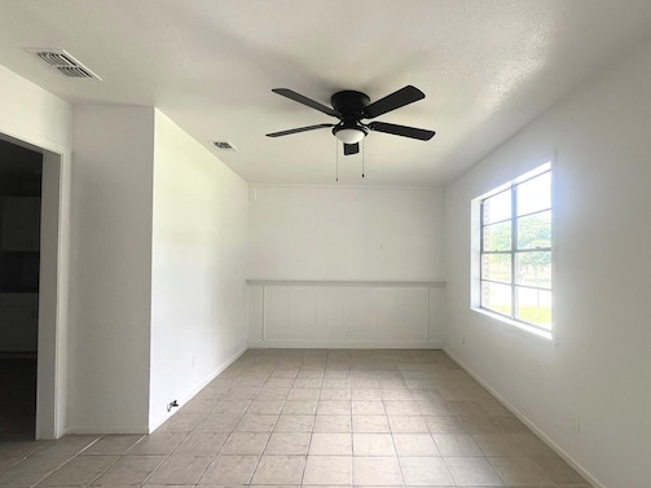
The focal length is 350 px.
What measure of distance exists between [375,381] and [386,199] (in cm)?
284

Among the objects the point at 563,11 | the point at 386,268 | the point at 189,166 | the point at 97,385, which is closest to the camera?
the point at 563,11

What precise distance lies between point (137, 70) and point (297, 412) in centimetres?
287

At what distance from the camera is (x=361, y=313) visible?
546cm

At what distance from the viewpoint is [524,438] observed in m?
2.51

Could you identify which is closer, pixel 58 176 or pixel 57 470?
pixel 57 470

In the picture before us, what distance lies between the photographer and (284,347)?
18.0ft

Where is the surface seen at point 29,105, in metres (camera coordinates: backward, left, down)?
(-2.59, 1.97, -0.92)

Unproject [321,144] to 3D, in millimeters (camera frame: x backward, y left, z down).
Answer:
(-3560, 16, -989)

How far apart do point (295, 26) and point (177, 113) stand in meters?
1.60

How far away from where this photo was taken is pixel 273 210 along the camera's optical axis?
566 centimetres

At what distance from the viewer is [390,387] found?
3.69m

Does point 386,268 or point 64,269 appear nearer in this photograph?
point 64,269

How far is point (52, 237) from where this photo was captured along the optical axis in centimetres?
283

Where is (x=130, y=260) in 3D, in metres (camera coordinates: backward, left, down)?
(-2.89, 1.51, 0.14)

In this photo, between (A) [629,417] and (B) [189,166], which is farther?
(B) [189,166]

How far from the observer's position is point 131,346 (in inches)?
112

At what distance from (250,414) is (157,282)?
4.58 ft

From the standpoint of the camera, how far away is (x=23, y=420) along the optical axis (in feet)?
10.4

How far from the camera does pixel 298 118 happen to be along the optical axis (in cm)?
292

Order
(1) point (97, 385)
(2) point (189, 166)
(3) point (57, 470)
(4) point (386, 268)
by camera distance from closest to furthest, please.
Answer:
1. (3) point (57, 470)
2. (1) point (97, 385)
3. (2) point (189, 166)
4. (4) point (386, 268)

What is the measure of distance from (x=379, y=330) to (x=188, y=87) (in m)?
4.19

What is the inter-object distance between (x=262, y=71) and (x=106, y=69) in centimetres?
97
